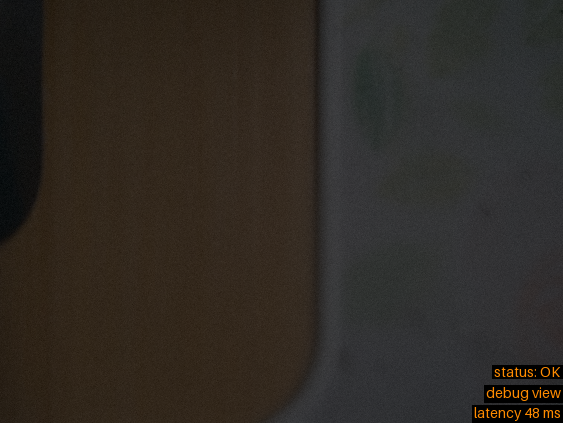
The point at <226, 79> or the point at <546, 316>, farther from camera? the point at <546, 316>
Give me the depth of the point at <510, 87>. I'd say 209 millimeters.
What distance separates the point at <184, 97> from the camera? Looks like 73 millimeters.
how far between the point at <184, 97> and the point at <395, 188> ~141 millimeters
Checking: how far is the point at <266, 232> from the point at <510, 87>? Just about 166 millimeters.
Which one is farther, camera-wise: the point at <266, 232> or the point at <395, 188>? It's the point at <395, 188>.
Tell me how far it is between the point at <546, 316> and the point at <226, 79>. 181 millimeters
